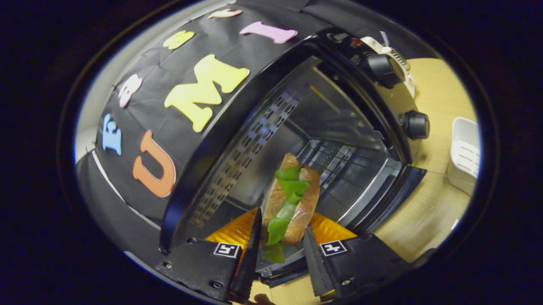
dist pixel (173, 145) to pixel (294, 210) (cm)? A rough figure will do. Say it as you would aloud.
Answer:
Fifty-eight centimetres
dist pixel (183, 122) to pixel (173, 123) (cm)? A rough figure will do. Say it as you would aloud.
Answer:
Five centimetres
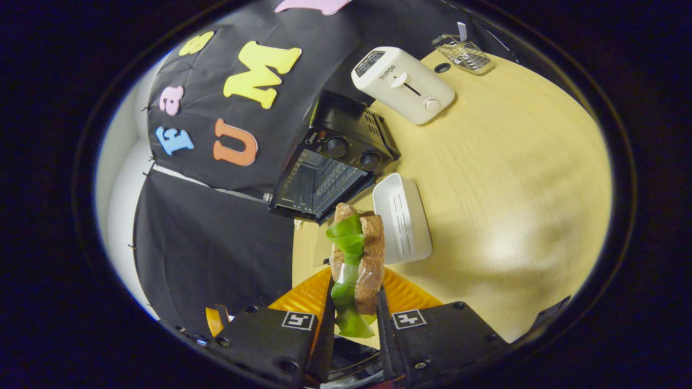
dist pixel (305, 289) to pixel (467, 114) (cm)? A rough figure will do. Say it as you would aloud.
Answer:
Thirty-five centimetres
dist pixel (399, 178) to pixel (340, 191) (cm)? A rough figure will do. Say it as you would aloud.
Answer:
Eighteen centimetres
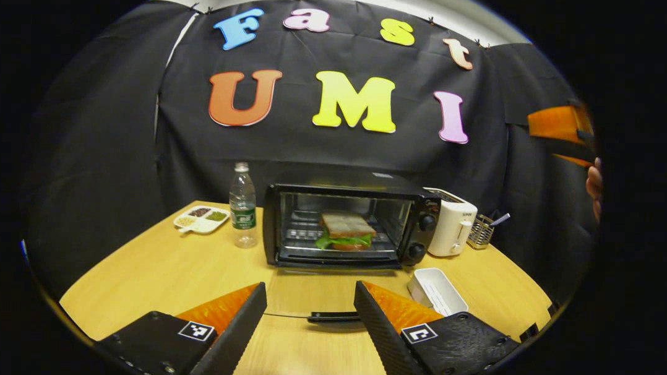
dist pixel (395, 137) to pixel (286, 116) (cm)? A rough figure will do. Say it as you would aloud.
Answer:
Forty-five centimetres
dist pixel (257, 239) to pixel (265, 96) (cm)? A rough figure will do. Say it as you would aloud.
Answer:
Sixty-one centimetres
